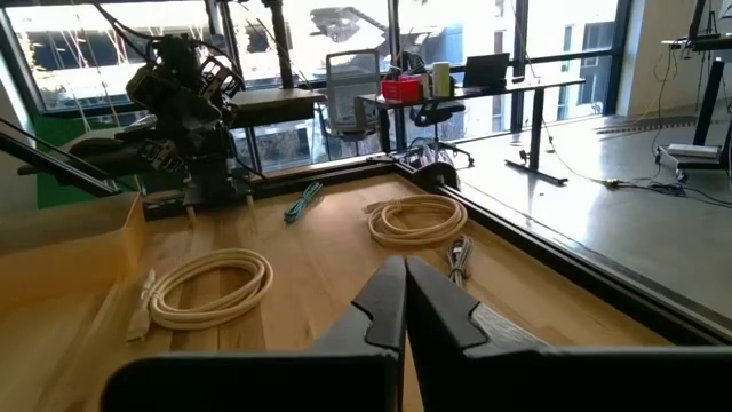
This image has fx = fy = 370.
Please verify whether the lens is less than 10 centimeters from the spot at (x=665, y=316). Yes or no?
no

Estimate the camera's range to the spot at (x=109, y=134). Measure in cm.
105.4 centimeters

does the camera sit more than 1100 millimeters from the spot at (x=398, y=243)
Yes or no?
no

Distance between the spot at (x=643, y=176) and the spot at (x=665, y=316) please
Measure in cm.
321.1 centimeters

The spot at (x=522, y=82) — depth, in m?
2.697 meters

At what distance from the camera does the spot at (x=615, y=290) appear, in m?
0.353 meters

